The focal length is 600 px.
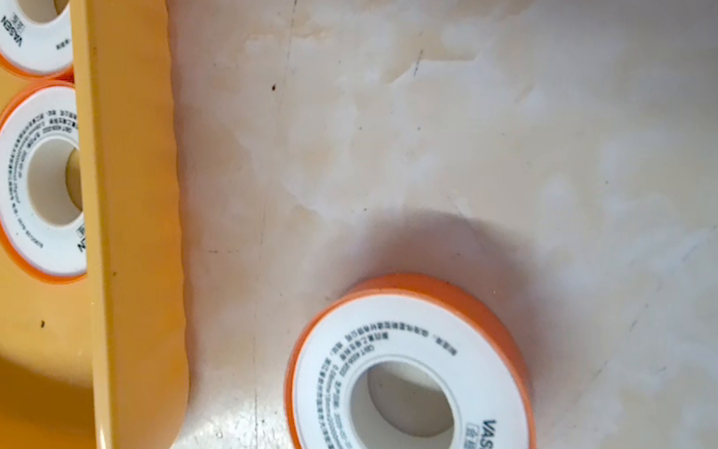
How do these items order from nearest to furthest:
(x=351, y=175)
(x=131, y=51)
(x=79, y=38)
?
(x=79, y=38) < (x=131, y=51) < (x=351, y=175)

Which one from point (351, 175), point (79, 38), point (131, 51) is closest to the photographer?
point (79, 38)

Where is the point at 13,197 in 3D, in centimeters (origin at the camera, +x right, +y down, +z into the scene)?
(-13.9, -1.0, 21.8)

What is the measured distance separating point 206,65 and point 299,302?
8.9 cm

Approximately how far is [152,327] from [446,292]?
0.095 m

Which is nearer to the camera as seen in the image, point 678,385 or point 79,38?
point 79,38

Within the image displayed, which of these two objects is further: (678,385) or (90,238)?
(678,385)

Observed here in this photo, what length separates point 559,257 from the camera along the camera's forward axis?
7.59 inches

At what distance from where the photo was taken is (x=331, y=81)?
0.204m

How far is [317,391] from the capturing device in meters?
0.193

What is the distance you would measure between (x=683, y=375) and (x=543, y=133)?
7.2 cm

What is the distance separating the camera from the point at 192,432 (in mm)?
237

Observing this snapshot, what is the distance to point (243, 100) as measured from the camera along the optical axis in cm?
21.3

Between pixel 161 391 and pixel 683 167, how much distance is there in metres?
0.171

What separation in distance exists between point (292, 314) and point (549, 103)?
10.7 cm

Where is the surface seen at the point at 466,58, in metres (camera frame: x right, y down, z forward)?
(0.032, -0.049, 0.192)

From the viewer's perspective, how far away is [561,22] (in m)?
0.184

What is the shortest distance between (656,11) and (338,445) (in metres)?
0.149

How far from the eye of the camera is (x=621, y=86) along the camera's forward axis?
0.183 meters

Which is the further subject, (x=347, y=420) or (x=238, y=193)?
(x=238, y=193)

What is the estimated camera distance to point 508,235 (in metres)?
0.196

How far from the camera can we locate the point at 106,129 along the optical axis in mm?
165

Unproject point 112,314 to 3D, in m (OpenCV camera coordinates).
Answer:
(-0.073, 0.024, 0.169)
